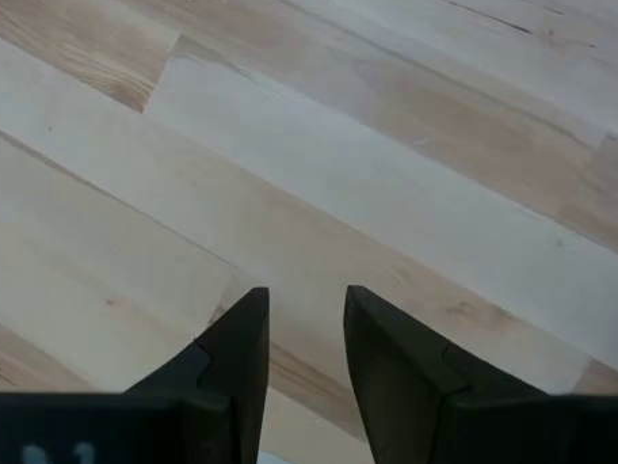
<question>How far into the scene is the surface at column 388, row 212, counting from the camera (millimeters)? Just the number.</question>
<answer>208</answer>
<question>Depth reading at the surface at column 611, row 72 (millimeters)? Just the number.</question>
<answer>199</answer>
<question>How far is the surface at column 56, row 209 located from the surface at column 519, row 21 (millimeters)? Just the number.</question>
<answer>243</answer>
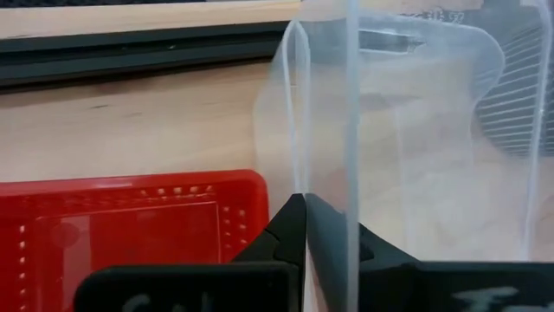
<question>How far into the scene is the surface at column 269, row 205, counting from the camera (millimeters)? Just the number.</question>
<answer>184</answer>
<question>Depth reading at the surface at column 438, row 171 (millimeters)? Just the number.</question>
<answer>238</answer>
<question>How far is the surface at column 447, row 108 located from the surface at column 229, row 257 (millimeters)? Just the number.</question>
<answer>219</answer>
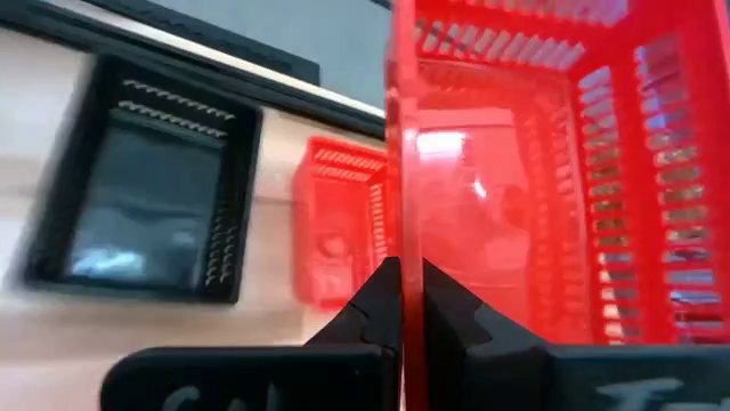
<question>How far into the scene is the surface at column 17, row 222, counting from the camera (millimeters)? Just the number.</question>
<answer>234</answer>
<question>Depth reading at the surface at column 323, row 207 (millimeters)? Just the number.</question>
<answer>365</answer>
<question>How far is the surface at column 252, row 385 located from the surface at column 454, row 347 (millimeters)? Just the number.</question>
<answer>38</answer>
